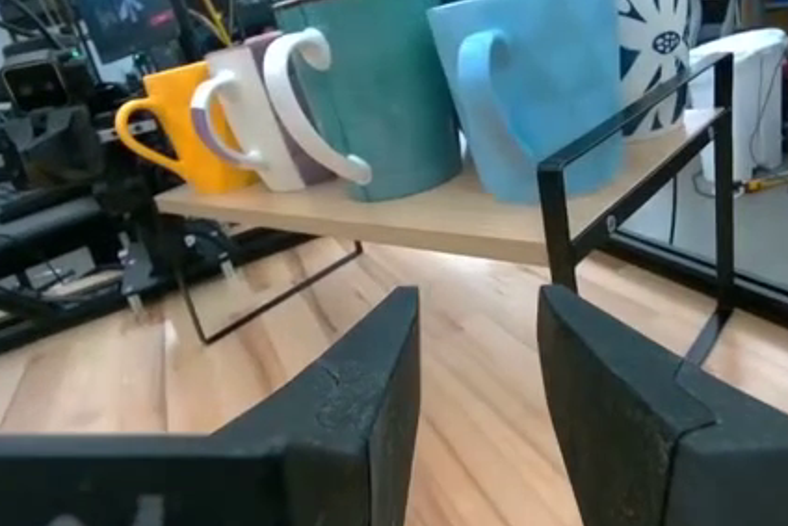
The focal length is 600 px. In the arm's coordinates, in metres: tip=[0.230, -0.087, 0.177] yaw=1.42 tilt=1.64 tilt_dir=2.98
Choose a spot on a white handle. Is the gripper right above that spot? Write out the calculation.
White handle: pixel (307, 41)
Spot straight below the gripper: below the image
Error right in the image ~ -0.062 m
Error up in the image ~ 0.220 m
Image right, in the arm's axes = (cos(yaw), sin(yaw)) = (cos(1.42), sin(1.42)) = (0.150, 0.989)
Image up, in the arm's axes = (-sin(yaw), cos(yaw)) = (-0.989, 0.150)
Move = error right * image right + error up * image up = -0.062 * (0.150, 0.989) + 0.220 * (-0.989, 0.150) = (-0.227, -0.028) m
Goal = tip + move = (0.230, -0.087) + (-0.227, -0.028) = (0.003, -0.115) m
Distance to move = sqrt((-0.227)**2 + (-0.028)**2) = 0.229 m
Lined up (within 0.02 m)? 0.229 >= 0.02, so no
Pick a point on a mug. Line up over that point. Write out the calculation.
Mug: pixel (355, 41)
Spot straight below the gripper: below the image
Error right in the image ~ -0.039 m
Error up in the image ~ 0.227 m
Image right, in the arm's axes = (cos(yaw), sin(yaw)) = (cos(1.42), sin(1.42)) = (0.150, 0.989)
Image up, in the arm's axes = (-sin(yaw), cos(yaw)) = (-0.989, 0.150)
Move = error right * image right + error up * image up = -0.039 * (0.150, 0.989) + 0.227 * (-0.989, 0.150) = (-0.230, -0.005) m
Goal = tip + move = (0.230, -0.087) + (-0.230, -0.005) = (0.000, -0.092) m
Distance to move = sqrt((-0.230)**2 + (-0.005)**2) = 0.230 m
Lined up before the move (within 0.02 m)? 0.230 >= 0.02, so no
